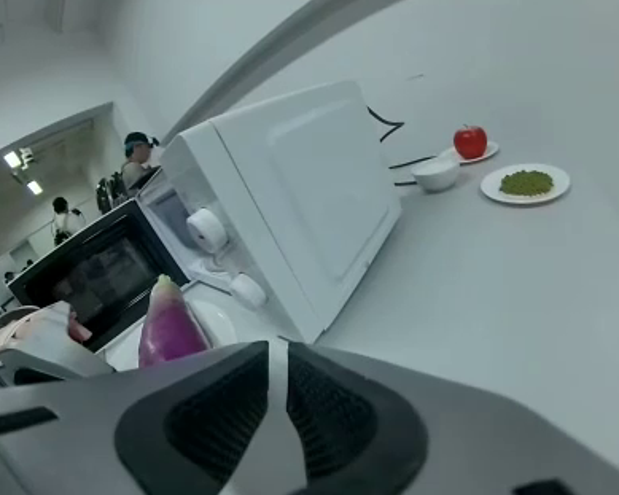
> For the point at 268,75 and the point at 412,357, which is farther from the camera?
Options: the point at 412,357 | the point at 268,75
the point at 268,75
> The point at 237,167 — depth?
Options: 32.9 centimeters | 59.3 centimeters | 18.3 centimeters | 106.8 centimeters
18.3 centimeters
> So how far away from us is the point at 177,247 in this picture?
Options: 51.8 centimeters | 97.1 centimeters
51.8 centimeters
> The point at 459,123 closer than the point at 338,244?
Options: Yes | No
No
